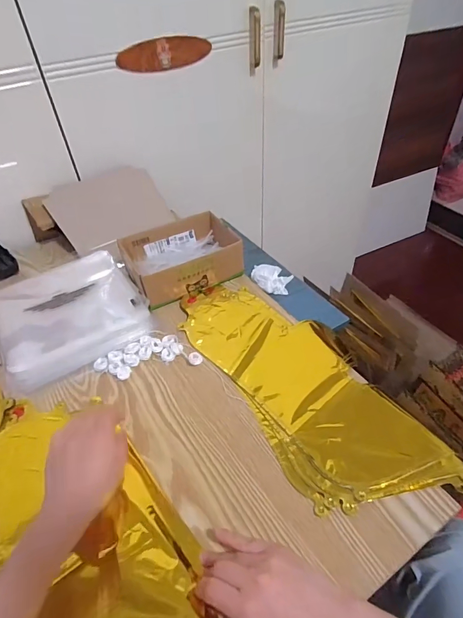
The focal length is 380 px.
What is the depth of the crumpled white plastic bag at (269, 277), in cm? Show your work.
Opposite edges: (251, 270), (288, 294)
True span ≈ 7.9 cm
Span in the image = √((288 - 251)² + (294 - 270)²) = 44 px
Distance from the camera = focal length × true span / span in the image = 380 × 7.9 / 44 = 68.2 cm
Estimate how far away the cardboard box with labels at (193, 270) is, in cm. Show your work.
Opposite edges: (129, 275), (239, 236)
True span ≈ 20.7 cm
Span in the image = √((239 - 129)² + (275 - 236)²) = 117 px
Distance from the camera = focal length × true span / span in the image = 380 × 20.7 / 117 = 67.2 cm
